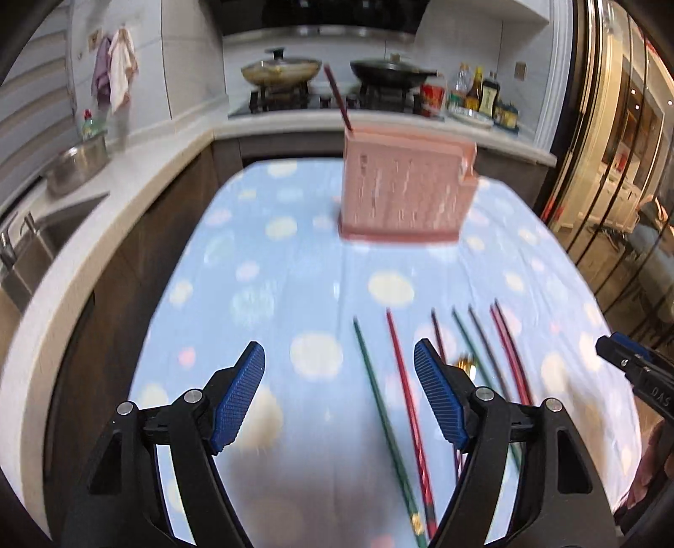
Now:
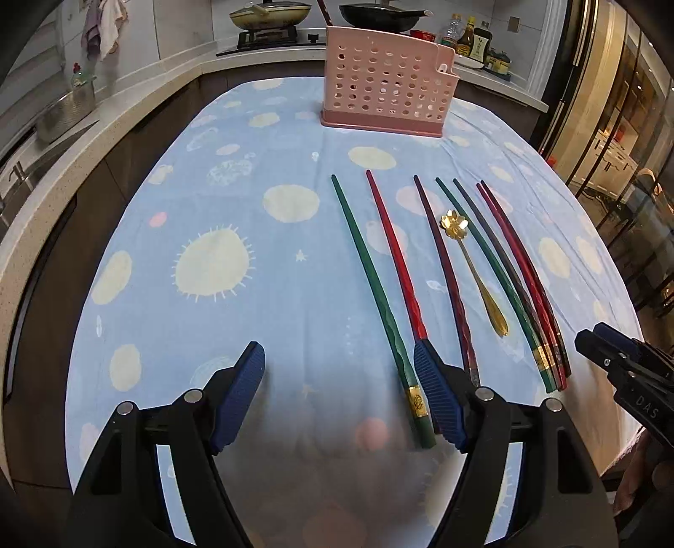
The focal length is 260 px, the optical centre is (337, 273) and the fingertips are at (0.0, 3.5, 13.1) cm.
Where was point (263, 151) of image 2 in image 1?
[284, 279]
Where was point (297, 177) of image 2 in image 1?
[320, 320]
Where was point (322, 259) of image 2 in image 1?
[347, 422]
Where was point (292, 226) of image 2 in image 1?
[319, 386]
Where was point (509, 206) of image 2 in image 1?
[518, 325]
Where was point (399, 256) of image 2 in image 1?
[413, 411]
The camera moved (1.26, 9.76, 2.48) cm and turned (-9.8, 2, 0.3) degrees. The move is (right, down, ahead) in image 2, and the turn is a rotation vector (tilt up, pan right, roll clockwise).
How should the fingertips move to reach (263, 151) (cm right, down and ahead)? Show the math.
Match in image 1: (284, 279)
Lens distortion: too large to triangulate
Depth ≈ 26.8 cm
Right of the camera ≈ -8.5 cm
Down from the camera ≈ -14.1 cm
Offset = (right, down, depth) - fingertips = (-8.5, -14.1, 26.8) - (0.0, 3.5, 13.1) = (-8.5, -17.6, 13.7) cm
If I closed now, would that point be between the fingertips? no
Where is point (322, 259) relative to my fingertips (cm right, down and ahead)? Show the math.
Match in image 1: (347, 422)
Lens distortion: too large to triangulate
Depth ≈ 18.8 cm
Right of the camera = (x - centre x) * depth / focal length = (322 - 337) * 18.8 / 260 = -1.1 cm
Down from the camera = (y - centre y) * depth / focal length = (259 - 273) * 18.8 / 260 = -1.0 cm
Offset = (right, down, depth) - fingertips = (-1.1, -1.0, 18.8) - (0.0, 3.5, 13.1) = (-1.1, -4.5, 5.7) cm
If I closed now, would that point be between the fingertips? no
